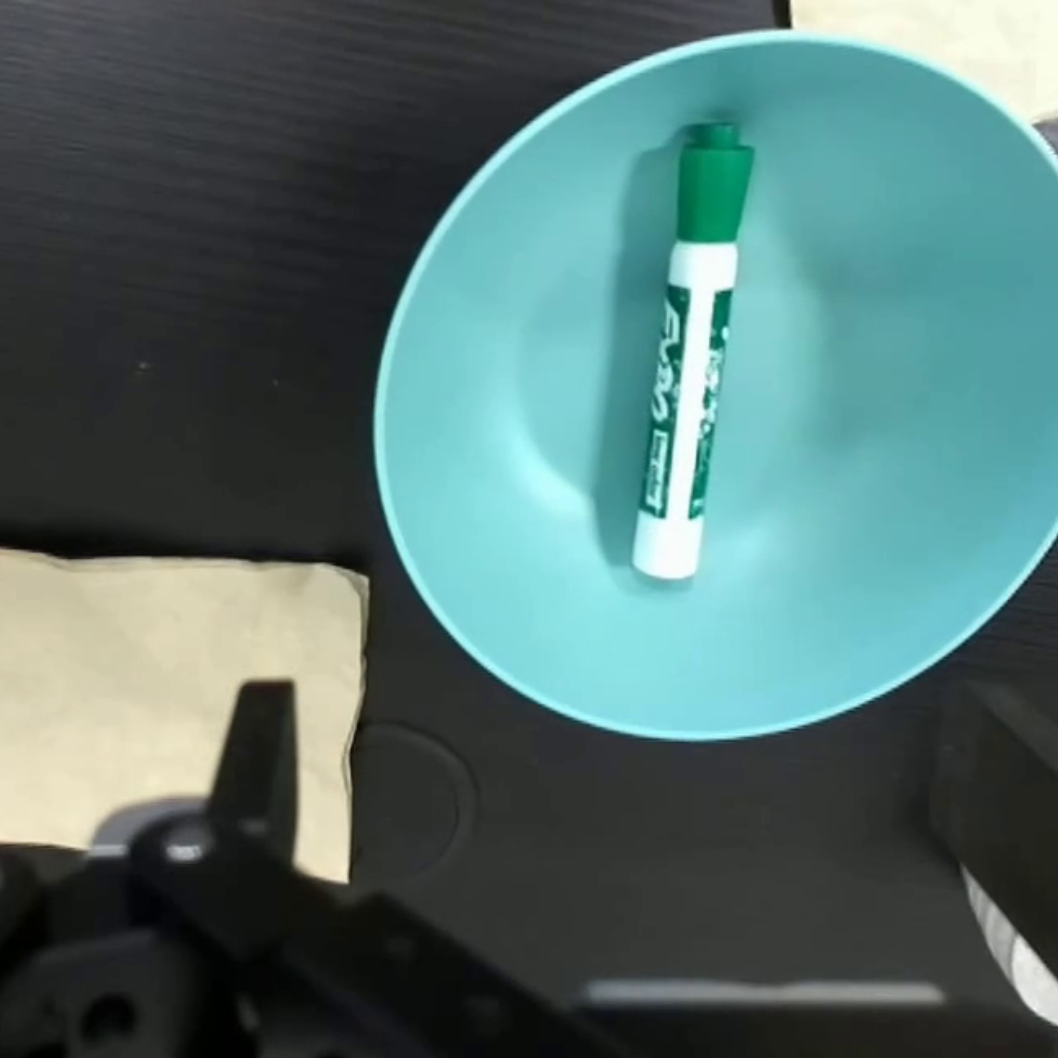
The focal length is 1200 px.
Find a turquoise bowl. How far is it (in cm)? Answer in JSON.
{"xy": [921, 320], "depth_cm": 32.0}
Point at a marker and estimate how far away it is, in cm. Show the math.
Pixel: (718, 157)
Opposite edges: (663, 577), (720, 124)
Span in the image = √((720 − 663)² + (577 − 124)²) = 457 px
Real span ≈ 11.8 cm
Depth = focal length × real span ÷ span in the image = 1200 × 11.8 ÷ 457 = 31.0 cm
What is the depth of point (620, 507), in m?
0.345
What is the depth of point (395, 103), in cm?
30.5
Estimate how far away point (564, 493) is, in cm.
34.4
